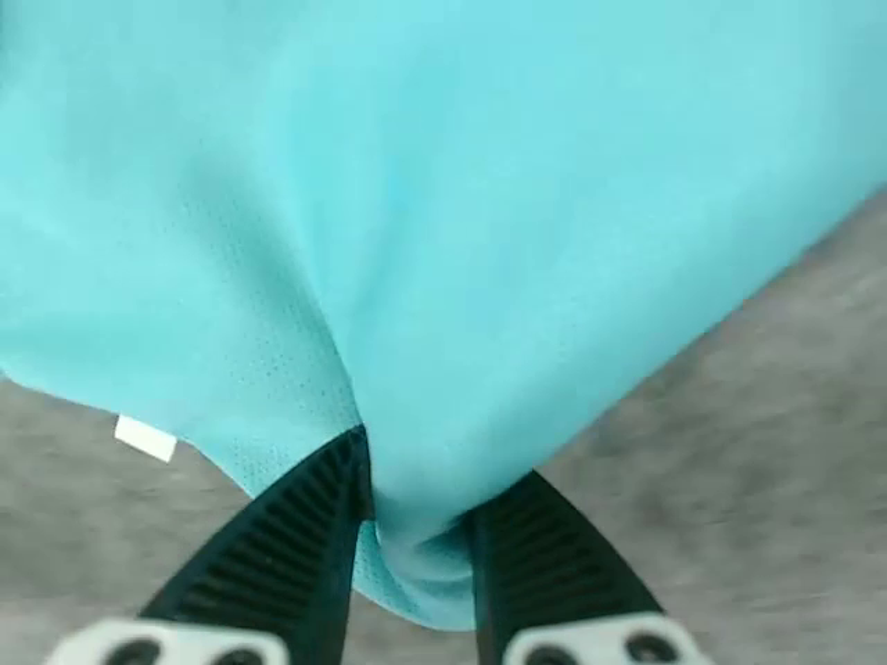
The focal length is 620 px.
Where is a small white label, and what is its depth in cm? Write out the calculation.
Pixel: (146, 438)
Edge pixels: (115, 424), (174, 451)
Apparent size = √((174 − 115)² + (451 − 424)²) = 65 px
Actual size ≈ 1.8 cm
Distance = focal length × actual size ÷ apparent size = 620 × 1.8 ÷ 65 = 17.2 cm
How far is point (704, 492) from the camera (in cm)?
16.2
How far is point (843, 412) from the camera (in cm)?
14.6
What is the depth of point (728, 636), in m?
0.186
